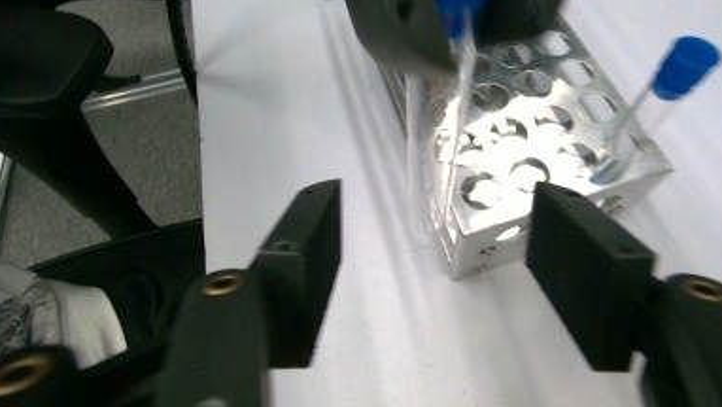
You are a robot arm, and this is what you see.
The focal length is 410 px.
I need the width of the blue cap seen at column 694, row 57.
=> 1.5 centimeters
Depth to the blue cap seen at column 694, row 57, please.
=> 14.5 centimeters
